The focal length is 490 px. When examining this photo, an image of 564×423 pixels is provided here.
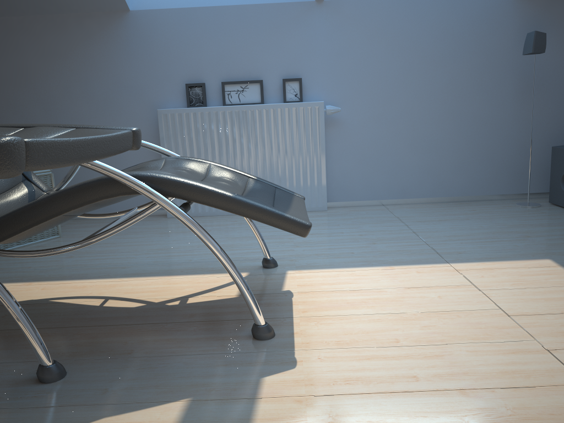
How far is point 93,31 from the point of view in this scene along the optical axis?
3.53m

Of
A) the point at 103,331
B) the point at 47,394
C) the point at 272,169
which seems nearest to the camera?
the point at 47,394

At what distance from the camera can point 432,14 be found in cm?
349

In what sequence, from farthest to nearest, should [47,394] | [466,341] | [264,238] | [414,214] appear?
[414,214], [264,238], [466,341], [47,394]

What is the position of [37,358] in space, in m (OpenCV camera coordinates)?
(-0.69, 0.41, 1.38)

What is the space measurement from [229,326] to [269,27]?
252 cm

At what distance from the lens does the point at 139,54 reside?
11.7 ft

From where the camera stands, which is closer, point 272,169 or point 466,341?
point 466,341

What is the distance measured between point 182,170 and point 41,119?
90.2 inches

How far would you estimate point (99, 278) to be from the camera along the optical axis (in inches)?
89.7

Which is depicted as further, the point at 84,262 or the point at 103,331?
the point at 84,262

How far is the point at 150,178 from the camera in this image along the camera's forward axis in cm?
154

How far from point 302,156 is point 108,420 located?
2.61 meters

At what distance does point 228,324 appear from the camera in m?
1.70

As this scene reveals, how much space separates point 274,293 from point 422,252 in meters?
0.88

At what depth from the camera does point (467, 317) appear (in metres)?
1.66

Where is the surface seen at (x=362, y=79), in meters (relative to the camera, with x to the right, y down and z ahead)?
(0.59, -0.97, 3.58)

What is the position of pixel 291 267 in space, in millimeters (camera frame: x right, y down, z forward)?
(43, 265, 2313)

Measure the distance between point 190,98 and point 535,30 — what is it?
2.54 m

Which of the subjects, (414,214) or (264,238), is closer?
(264,238)

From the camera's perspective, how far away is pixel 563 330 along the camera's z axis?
1532mm

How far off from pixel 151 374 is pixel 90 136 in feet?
2.56

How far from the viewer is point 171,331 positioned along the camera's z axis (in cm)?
167
